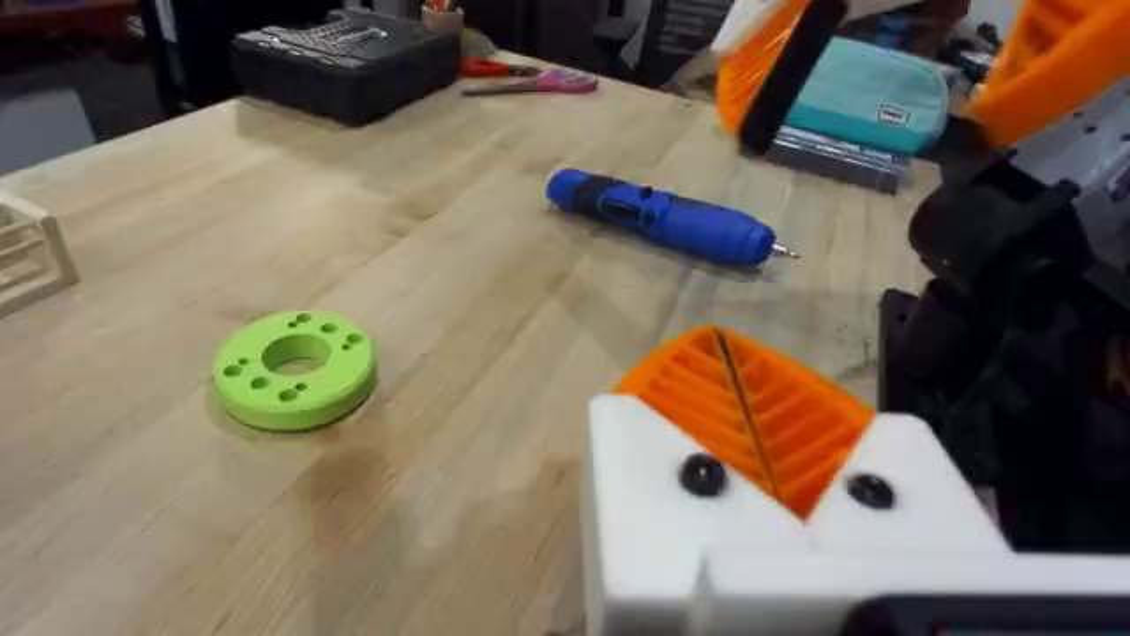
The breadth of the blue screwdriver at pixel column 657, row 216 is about 1.8 inches.
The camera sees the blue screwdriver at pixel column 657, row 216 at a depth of 21.7 inches.
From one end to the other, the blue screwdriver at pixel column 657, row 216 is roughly 9.2 inches.
